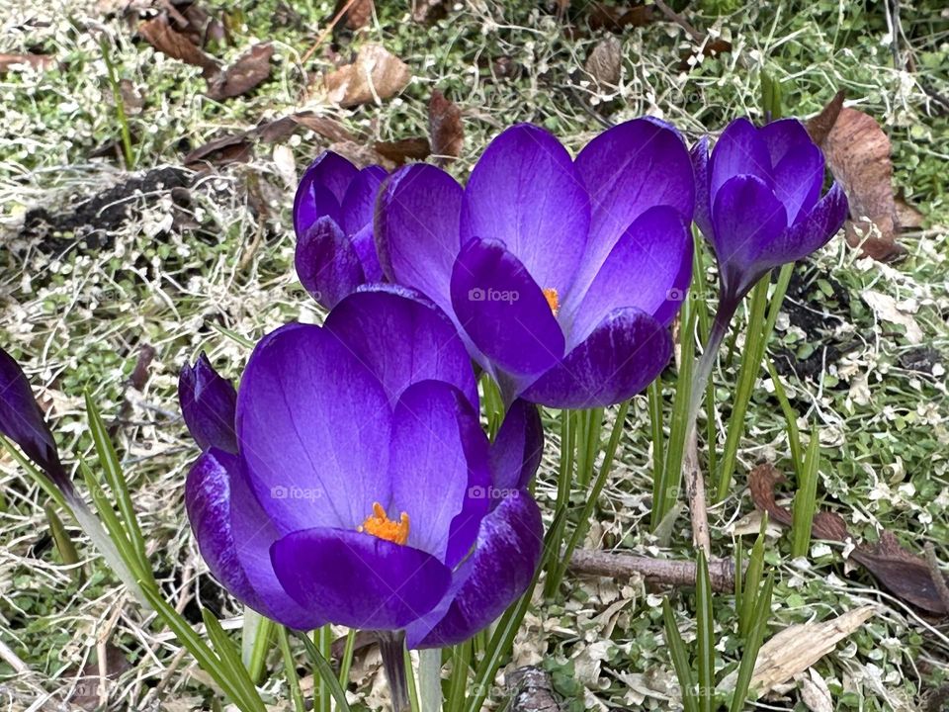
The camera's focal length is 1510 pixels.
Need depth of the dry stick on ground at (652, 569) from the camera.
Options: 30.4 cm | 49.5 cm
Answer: 30.4 cm
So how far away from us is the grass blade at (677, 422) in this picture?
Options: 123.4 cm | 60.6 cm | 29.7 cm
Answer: 29.7 cm
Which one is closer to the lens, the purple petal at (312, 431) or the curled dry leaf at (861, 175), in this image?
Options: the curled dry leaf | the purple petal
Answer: the purple petal
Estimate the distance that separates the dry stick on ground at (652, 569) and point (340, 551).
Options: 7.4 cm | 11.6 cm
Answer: 11.6 cm
